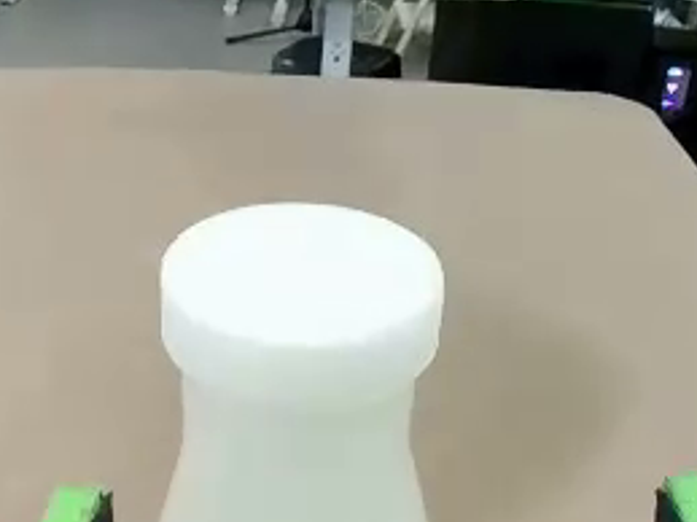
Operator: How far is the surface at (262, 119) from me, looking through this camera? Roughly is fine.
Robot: 687 mm
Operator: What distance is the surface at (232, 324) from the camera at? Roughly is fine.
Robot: 158 mm
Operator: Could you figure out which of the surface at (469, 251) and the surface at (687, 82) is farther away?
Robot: the surface at (687, 82)
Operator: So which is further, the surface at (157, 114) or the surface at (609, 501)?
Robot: the surface at (157, 114)
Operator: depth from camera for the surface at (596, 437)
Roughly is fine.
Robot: 403 mm
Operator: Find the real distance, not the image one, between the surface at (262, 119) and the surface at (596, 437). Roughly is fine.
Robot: 373 mm
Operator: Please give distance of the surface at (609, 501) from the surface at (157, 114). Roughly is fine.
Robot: 450 mm
